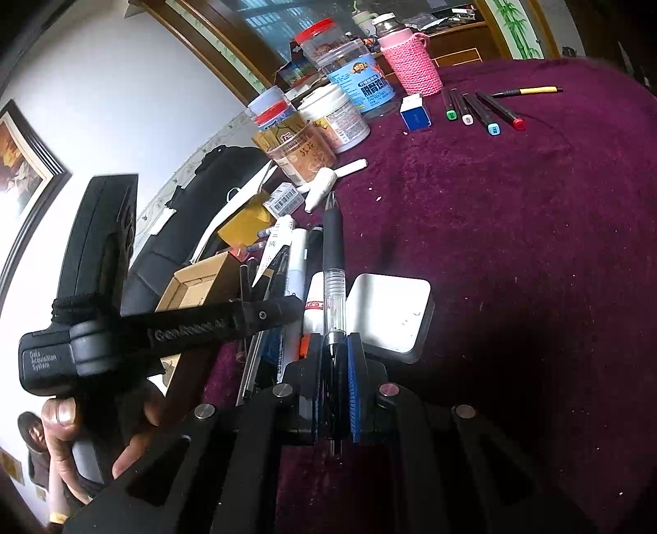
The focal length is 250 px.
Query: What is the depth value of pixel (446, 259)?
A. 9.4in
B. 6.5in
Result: B
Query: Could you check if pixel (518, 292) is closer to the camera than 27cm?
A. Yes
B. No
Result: A
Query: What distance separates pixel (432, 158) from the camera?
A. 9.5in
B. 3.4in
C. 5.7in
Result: A
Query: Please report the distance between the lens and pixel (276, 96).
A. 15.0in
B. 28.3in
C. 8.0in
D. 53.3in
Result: A
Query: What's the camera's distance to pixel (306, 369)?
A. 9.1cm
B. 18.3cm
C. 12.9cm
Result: A
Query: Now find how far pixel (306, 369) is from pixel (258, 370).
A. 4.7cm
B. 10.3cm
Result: B
